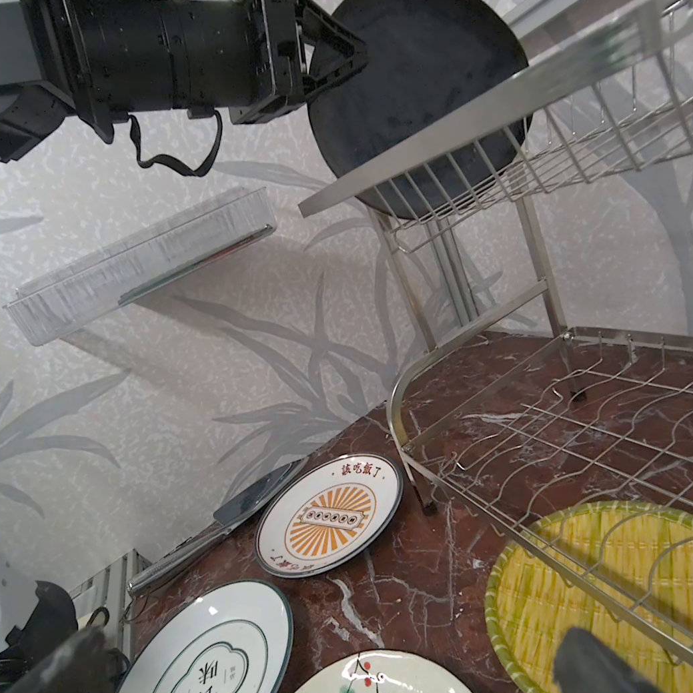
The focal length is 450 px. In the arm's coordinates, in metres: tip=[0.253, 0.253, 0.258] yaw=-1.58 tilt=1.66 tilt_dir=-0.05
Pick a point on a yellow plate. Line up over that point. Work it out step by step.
Yellow plate: pixel (536, 605)
Spot straight below the gripper: below the picture
Gap right in the picture ≈ 0.072 m
Gap up in the picture ≈ 0.192 m
Picture right, in the arm's axes = (cos(yaw), sin(yaw)) = (cos(-1.58), sin(-1.58)) = (-0.009, -1.000)
Picture up, in the arm's axes = (-sin(yaw), cos(yaw)) = (1.000, -0.009)
Move = gap right * picture right + gap up * picture up = 0.072 * (-0.009, -1.000) + 0.192 * (1.000, -0.009) = (0.191, -0.074) m
Target = tip + move = (0.253, 0.253) + (0.191, -0.074) = (0.444, 0.179) m
Length of the move = sqrt(0.191^2 + (-0.074)^2) = 0.205 m
Lined up to begin with (within 0.02 m)? 0.205 >= 0.02, so no
